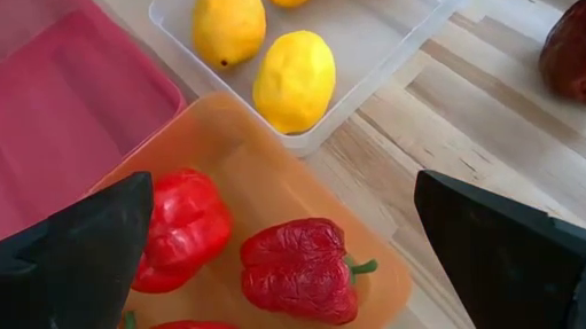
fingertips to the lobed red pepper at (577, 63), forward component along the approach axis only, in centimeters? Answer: 17.1 centimeters along the approach axis.
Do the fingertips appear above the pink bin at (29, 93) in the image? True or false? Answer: False.
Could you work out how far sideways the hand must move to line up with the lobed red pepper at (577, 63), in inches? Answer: 8.8 inches to the right or so.
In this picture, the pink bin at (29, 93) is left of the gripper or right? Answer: Left, that's it.
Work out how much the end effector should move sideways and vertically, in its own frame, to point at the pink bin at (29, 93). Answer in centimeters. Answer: Move the gripper 24.9 centimeters to the left and 4.9 centimeters down.
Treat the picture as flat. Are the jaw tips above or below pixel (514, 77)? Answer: The jaw tips appear below pixel (514, 77) in the picture.
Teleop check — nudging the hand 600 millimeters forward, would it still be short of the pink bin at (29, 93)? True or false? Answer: false
